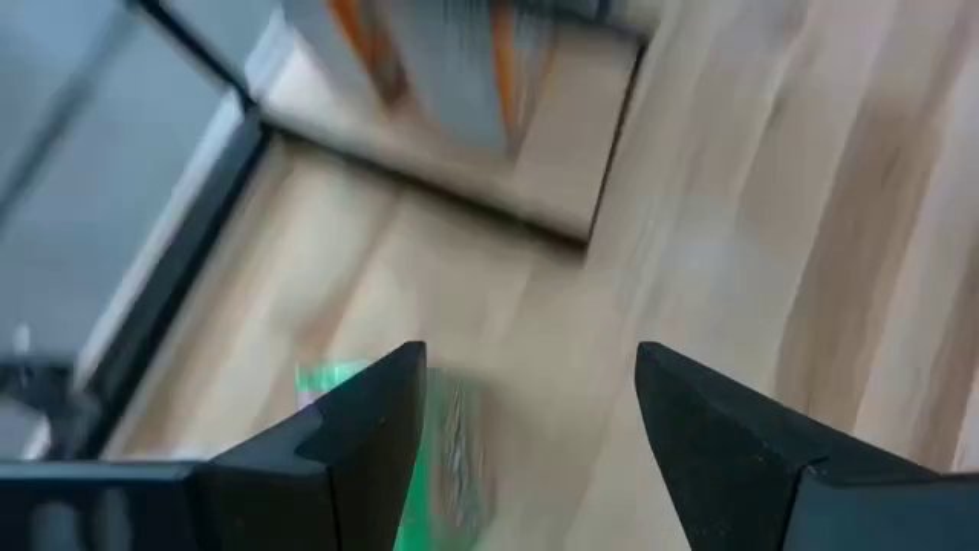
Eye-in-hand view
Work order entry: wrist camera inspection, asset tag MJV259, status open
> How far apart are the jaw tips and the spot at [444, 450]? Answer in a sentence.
The gap from the gripper tips to the spot at [444, 450] is around 17.2 centimeters.
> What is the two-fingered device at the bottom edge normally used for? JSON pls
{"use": "grasping and holding objects"}
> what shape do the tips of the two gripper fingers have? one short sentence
They're angular and wedge-like, with slanted edges.
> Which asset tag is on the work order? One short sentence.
The asset tag is MJV259.
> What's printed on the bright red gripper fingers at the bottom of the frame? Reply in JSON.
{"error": "the gripper fingers are black, not bright red, and no print is visible on them"}
